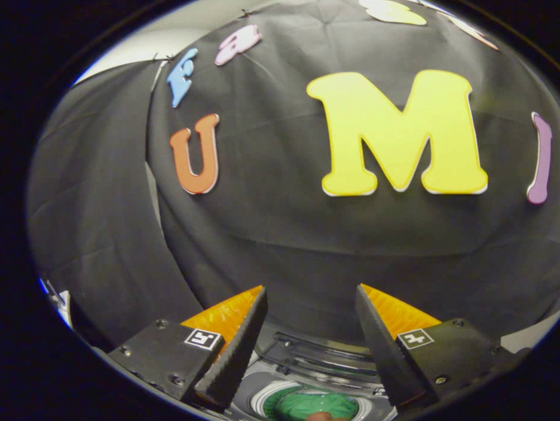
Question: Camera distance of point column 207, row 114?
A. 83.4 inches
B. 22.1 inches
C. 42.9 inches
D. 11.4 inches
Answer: B.

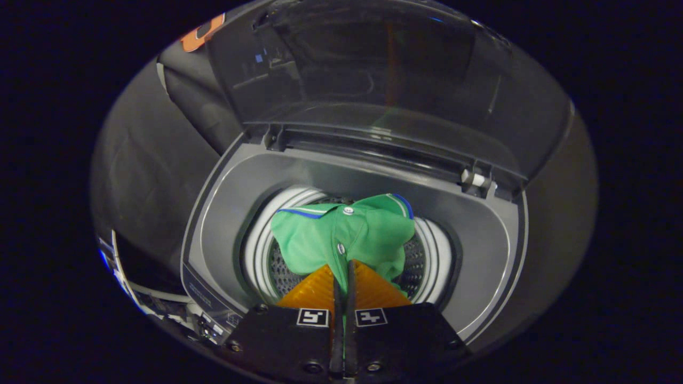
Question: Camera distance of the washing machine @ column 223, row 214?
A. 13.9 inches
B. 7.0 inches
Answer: B.

